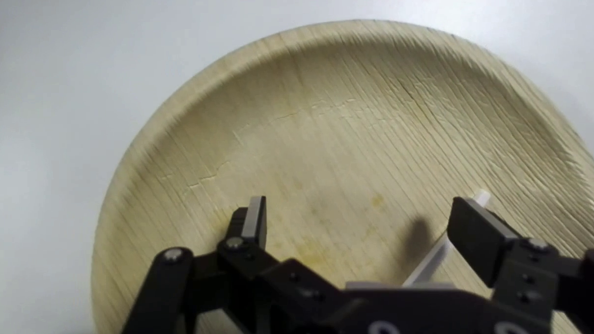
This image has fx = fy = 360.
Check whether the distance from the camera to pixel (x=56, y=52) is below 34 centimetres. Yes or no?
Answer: yes
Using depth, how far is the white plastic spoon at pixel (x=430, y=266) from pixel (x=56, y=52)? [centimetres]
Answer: about 22.8 centimetres
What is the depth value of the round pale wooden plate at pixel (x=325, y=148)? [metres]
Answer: about 0.183 metres
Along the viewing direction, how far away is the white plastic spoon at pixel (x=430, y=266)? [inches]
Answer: about 7.3 inches
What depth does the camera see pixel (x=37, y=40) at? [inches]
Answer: about 7.7 inches
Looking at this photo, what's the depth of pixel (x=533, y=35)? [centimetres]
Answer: about 19.0 centimetres
